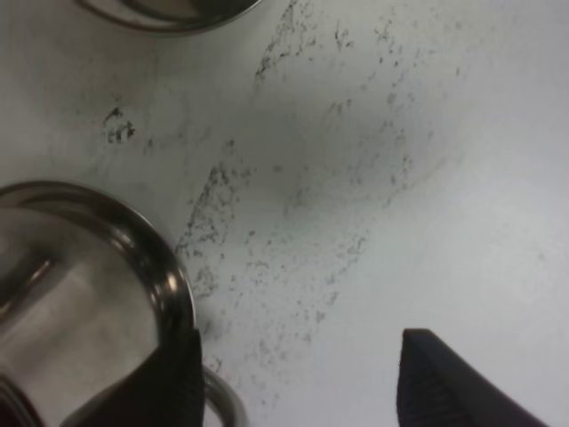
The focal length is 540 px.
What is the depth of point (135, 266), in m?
0.176
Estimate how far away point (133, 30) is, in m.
0.171
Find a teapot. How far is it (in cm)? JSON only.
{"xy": [81, 303], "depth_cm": 15.1}
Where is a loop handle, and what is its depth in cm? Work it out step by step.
Position in the image: (227, 405)
Opposite edges: (210, 406), (234, 391)
Apparent size = sqrt((234 - 210)^2 + (406 - 391)^2) = 28 px
Physical size ≈ 1.1 cm
Distance = focal length * physical size / apparent size = 540 * 1.1 / 28 = 21.2 cm
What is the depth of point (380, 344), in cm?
19.2
